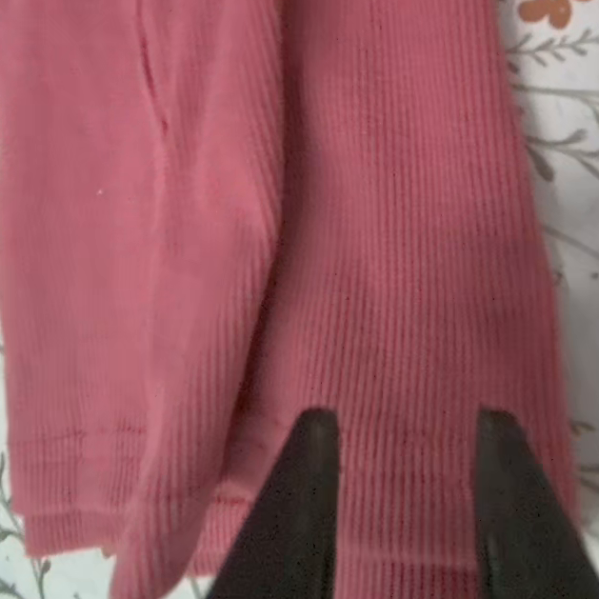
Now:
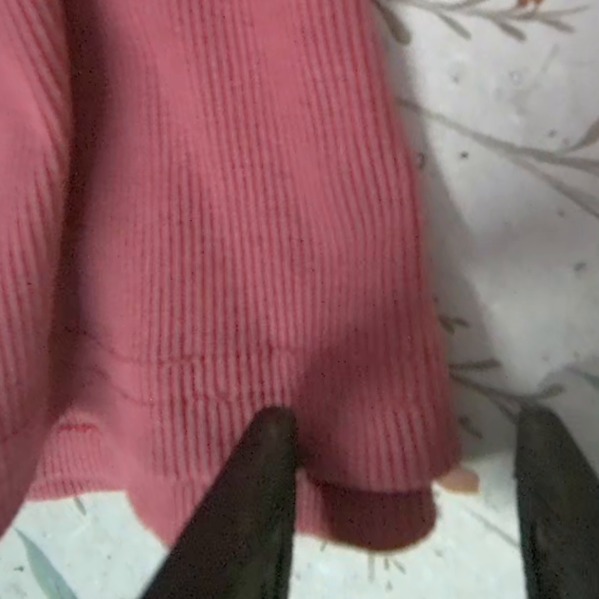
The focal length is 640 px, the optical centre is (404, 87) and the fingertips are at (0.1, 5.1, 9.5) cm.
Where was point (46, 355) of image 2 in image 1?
[230, 419]
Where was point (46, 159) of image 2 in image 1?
[261, 249]
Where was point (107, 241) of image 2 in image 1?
[284, 324]
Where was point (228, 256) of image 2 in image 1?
[381, 347]
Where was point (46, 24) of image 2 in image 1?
[275, 144]
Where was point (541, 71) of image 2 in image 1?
out of view
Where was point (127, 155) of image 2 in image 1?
[311, 253]
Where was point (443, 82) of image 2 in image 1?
[579, 213]
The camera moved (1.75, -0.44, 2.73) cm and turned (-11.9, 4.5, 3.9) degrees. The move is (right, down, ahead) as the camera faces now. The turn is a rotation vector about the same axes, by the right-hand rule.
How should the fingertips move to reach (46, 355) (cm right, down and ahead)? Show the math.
Same point in image 1: (230, 419)
Lens distortion: small
With the camera's turn undone = (230, 419) rotated by (11.9, -4.5, -3.9) degrees = (209, 282)
Parallax in x = 209 - 46 = 163 px
Pixels from centre = 209 - 404 = -195 px
Depth = (focal length * move right - pixels from centre * move ahead) / parallax = (640 * 1.75 - (-195) * 2.73) / 163 = (1120 - (-532.35)) / 163 = 1652.35 / 163 = 10.1 cm
Right of the camera ~ -5.7 cm
Down from the camera ~ 4.0 cm
From the fingertips = (right, down, depth) - fingertips = (-5.7, 4.0, 10.1) - (0.1, 5.1, 9.5) = (-5.8, -1.1, 0.6) cm
Between the fingers? no
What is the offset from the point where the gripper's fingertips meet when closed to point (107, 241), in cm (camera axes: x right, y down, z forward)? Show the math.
Same point in image 1: (284, 324)
Lens distortion: small
With the camera's turn undone = (284, 324) rotated by (11.9, -4.5, -3.9) degrees = (250, 193)
Parallax in x = 250 - 107 = 143 px
Pixels from centre = 250 - 404 = -154 px
Depth = (focal length * move right - pixels from centre * move ahead) / parallax = (640 * 1.75 - (-154) * 2.73) / 143 = (1120 - (-420.42)) / 143 = 1540.42 / 143 = 10.8 cm
Right of the camera ~ -5.0 cm
Down from the camera ~ 2.4 cm
From the fingertips = (right, down, depth) - fingertips = (-5.0, 2.4, 10.8) - (0.1, 5.1, 9.5) = (-5.1, -2.7, 1.3) cm
Between the fingers? no
